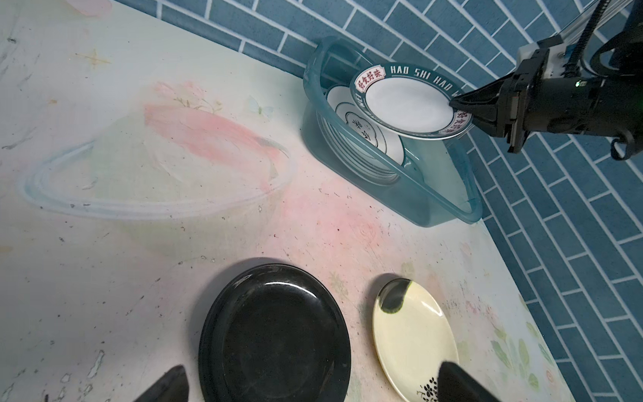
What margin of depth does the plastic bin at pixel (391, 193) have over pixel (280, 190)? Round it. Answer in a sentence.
The camera's distance to the plastic bin at pixel (391, 193) is greater than its distance to pixel (280, 190) by 10 centimeters.
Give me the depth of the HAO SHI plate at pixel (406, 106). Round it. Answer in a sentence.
The image puts the HAO SHI plate at pixel (406, 106) at a depth of 41 centimeters.
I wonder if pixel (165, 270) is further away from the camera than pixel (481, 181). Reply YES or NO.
NO
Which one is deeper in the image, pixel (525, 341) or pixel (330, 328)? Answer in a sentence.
As for pixel (330, 328) and pixel (525, 341), the farther away is pixel (525, 341).
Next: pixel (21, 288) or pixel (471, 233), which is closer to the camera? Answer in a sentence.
Of pixel (21, 288) and pixel (471, 233), nearest the camera position is pixel (21, 288).
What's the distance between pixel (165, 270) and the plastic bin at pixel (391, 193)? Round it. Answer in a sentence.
distance from pixel (165, 270) to the plastic bin at pixel (391, 193) is roughly 35 centimeters
